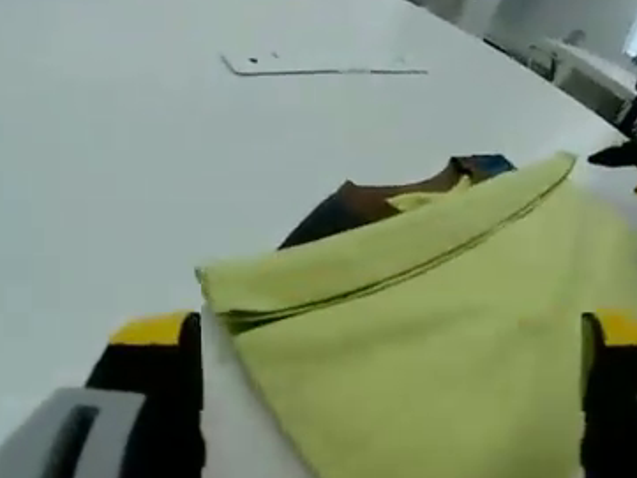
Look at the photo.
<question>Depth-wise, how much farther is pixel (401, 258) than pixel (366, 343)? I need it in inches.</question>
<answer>about 1.3 inches</answer>
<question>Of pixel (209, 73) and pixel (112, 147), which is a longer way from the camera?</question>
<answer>pixel (209, 73)</answer>
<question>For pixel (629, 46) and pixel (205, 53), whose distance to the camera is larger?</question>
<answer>pixel (629, 46)</answer>
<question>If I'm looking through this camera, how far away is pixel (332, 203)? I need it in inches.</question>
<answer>about 9.1 inches</answer>
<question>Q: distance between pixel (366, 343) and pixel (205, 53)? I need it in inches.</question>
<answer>about 13.5 inches</answer>
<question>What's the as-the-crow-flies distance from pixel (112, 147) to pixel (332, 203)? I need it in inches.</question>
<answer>about 6.3 inches</answer>
